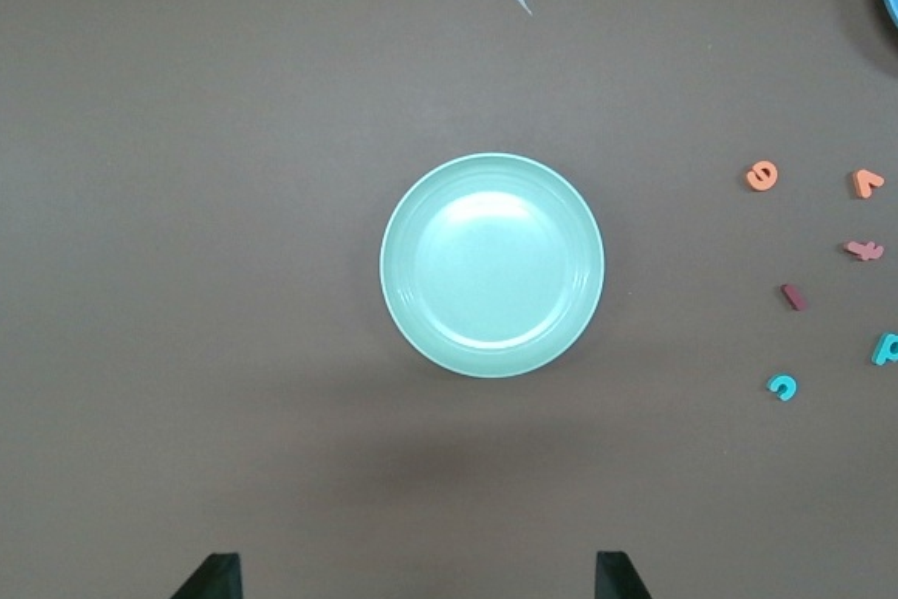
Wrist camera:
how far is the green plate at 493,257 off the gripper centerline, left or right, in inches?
Something like 1.6 inches to the right.

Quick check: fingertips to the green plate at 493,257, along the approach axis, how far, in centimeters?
About 39.1 centimeters along the axis.

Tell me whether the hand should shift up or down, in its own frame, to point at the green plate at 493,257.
Move up.

